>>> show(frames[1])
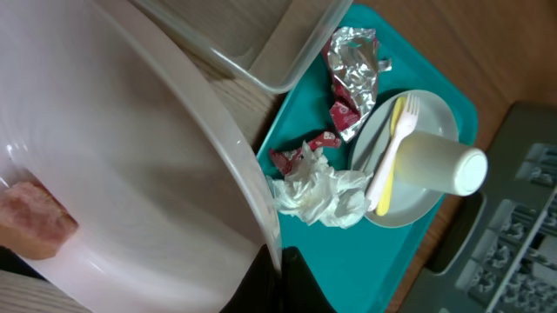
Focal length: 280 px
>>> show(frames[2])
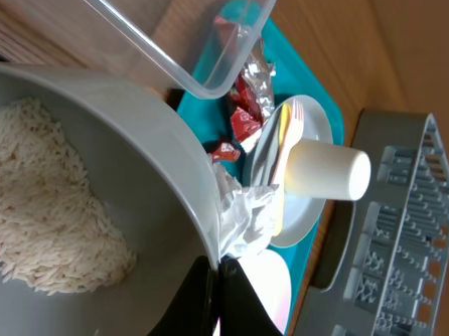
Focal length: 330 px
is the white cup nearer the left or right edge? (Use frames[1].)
right
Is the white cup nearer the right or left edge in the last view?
right
